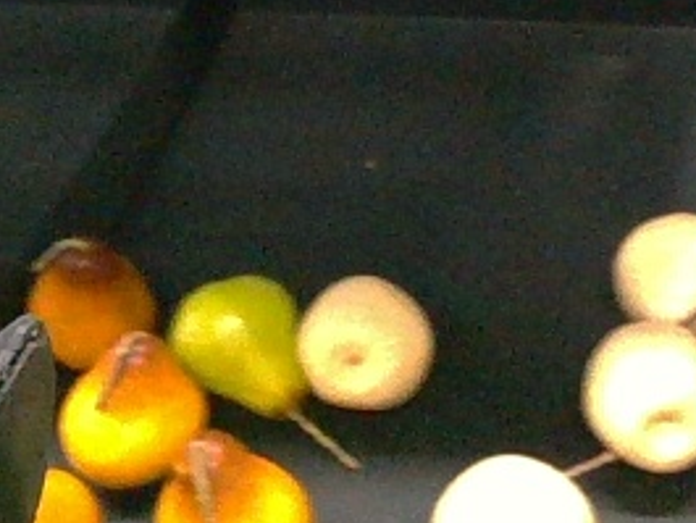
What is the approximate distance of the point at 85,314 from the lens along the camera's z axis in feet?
2.118

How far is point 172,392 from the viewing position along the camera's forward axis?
597 millimetres

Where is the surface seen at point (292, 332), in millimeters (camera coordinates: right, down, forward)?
(-32, 41, 636)

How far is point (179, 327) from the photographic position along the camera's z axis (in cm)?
63.1

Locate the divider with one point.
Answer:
[145, 119]

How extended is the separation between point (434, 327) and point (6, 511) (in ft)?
1.964

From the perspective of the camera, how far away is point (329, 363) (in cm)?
61.0

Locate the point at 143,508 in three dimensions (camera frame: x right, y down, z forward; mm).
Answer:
(-109, 130, 584)

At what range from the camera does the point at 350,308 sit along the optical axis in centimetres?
61.6

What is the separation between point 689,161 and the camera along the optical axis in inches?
31.69

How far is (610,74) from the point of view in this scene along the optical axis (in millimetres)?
898

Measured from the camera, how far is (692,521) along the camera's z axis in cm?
56.4
